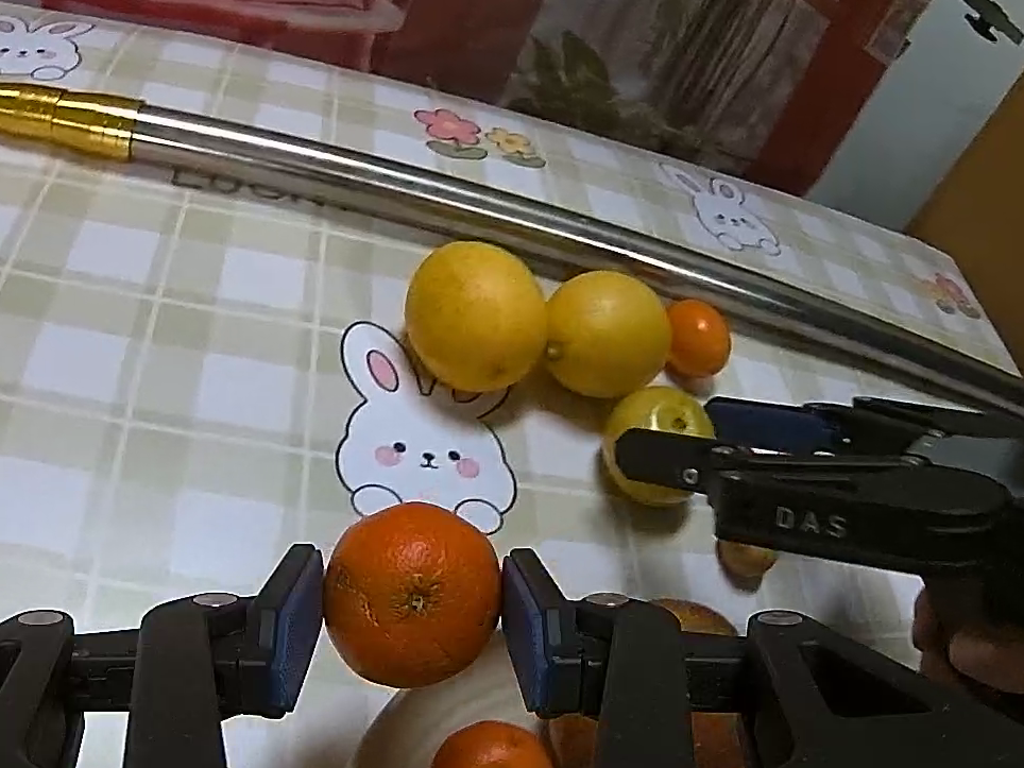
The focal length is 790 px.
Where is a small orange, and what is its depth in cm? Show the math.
Position in the image: (413, 576)
Endpoints: (412, 502), (412, 686)
Span in the image = 686 - 502 = 184 px
True span ≈ 3.3 cm
Depth = focal length · true span / span in the image = 790 · 3.3 / 184 = 14.2 cm
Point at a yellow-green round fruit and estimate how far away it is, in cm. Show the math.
Position in the image: (609, 326)
Endpoints: (603, 397), (613, 271)
Span in the image = √((613 - 603)² + (397 - 271)²) = 126 px
True span ≈ 5.1 cm
Depth = focal length · true span / span in the image = 790 · 5.1 / 126 = 32.0 cm
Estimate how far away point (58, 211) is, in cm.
30.8
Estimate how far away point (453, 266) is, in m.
0.292
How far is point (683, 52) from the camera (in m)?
0.649
